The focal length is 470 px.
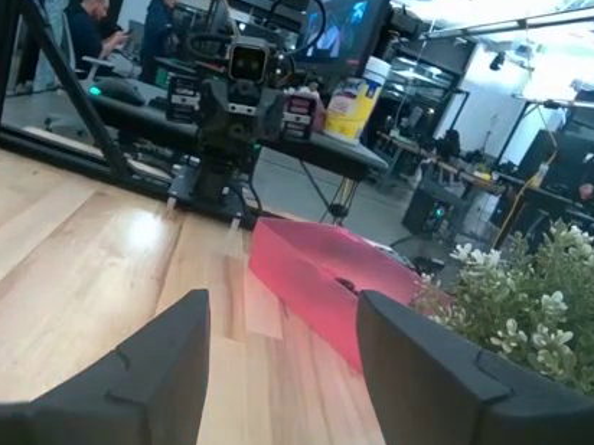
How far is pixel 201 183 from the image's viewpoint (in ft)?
2.439

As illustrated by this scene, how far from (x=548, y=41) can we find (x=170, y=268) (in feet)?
18.368

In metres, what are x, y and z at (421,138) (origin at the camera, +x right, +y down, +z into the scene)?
(1.330, -0.904, 5.258)

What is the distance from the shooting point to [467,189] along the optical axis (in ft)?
16.555

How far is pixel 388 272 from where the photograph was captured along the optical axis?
0.689 m

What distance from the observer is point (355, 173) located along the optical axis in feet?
3.667

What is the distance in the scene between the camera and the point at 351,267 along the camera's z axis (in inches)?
28.64

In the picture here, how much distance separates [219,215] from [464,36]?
5207 millimetres

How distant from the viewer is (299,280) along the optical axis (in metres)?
0.553

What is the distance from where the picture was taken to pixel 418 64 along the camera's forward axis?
5352 mm

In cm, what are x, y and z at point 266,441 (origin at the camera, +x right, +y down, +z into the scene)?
(-2.4, 16.3, 34.4)

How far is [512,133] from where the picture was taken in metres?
5.155

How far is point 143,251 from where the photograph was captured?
0.544 m

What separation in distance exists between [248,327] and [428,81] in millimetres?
5244

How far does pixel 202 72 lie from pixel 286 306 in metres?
0.305

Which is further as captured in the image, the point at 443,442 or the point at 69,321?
the point at 69,321

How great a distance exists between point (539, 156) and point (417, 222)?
129.2 cm

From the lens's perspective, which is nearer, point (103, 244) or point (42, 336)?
point (42, 336)

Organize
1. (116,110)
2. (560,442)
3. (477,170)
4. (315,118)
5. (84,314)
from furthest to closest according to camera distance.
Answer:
1. (477,170)
2. (116,110)
3. (315,118)
4. (84,314)
5. (560,442)

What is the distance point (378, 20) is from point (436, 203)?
160.13 inches

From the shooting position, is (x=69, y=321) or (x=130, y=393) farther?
(x=69, y=321)

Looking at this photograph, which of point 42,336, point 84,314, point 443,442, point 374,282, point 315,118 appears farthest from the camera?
point 374,282

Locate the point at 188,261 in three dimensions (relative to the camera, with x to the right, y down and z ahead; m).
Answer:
(-0.136, 0.048, 0.568)
